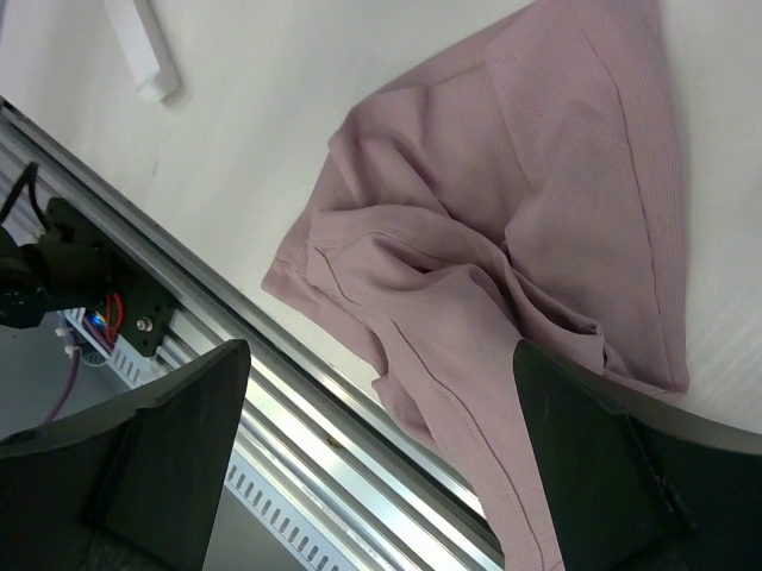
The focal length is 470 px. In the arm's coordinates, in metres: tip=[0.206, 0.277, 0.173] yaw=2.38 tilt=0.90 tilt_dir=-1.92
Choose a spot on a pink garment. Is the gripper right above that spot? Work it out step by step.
Pink garment: at (495, 205)
Spot straight below the gripper: (470, 316)
Error right in the picture ≈ -0.003 m
Error up in the picture ≈ 0.062 m
Picture right, in the arm's axes = (cos(yaw), sin(yaw)) = (cos(2.38), sin(2.38)) = (-0.724, 0.690)
Picture up, in the arm's axes = (-sin(yaw), cos(yaw)) = (-0.690, -0.724)
Move = error right × picture right + error up × picture up = -0.003 × (-0.724, 0.690) + 0.062 × (-0.690, -0.724) = (-0.041, -0.047) m
Target = tip + move = (0.206, 0.277) + (-0.041, -0.047) = (0.165, 0.230) m
Distance to move = √((-0.041)² + (-0.047)²) = 0.062 m
Lined up (within 0.02 m)? 0.062 ≥ 0.02, so no
